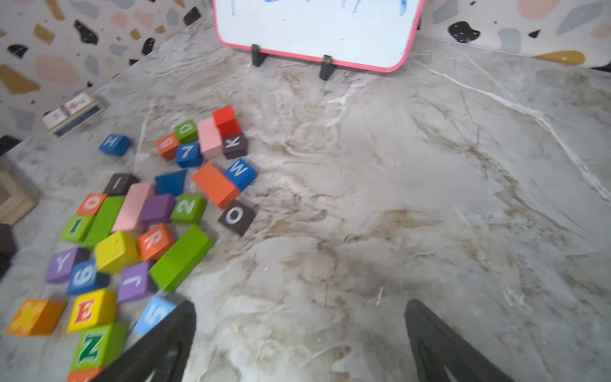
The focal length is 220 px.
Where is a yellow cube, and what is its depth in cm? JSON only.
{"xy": [94, 312], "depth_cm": 19.9}
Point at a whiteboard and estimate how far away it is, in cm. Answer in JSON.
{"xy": [363, 32], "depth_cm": 30.4}
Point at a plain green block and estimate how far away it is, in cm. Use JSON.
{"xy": [107, 215], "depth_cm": 25.7}
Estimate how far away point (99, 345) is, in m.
0.185
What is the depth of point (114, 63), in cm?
50.3
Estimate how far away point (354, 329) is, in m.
0.182
